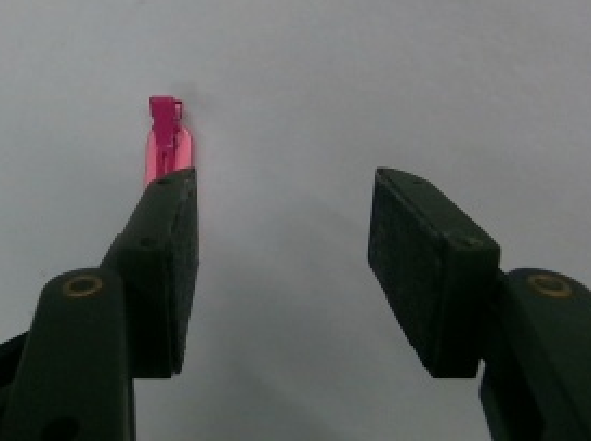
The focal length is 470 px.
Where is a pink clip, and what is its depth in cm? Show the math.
Position in the image: (169, 137)
Edges: (148, 140), (191, 140)
Size in pixels = 191 - 148 = 43 px
True size ≈ 1.4 cm
Depth = focal length × true size / size in pixels = 470 × 1.4 / 43 = 15.3 cm
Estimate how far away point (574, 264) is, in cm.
13.5
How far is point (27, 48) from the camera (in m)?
0.16
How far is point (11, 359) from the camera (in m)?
0.07
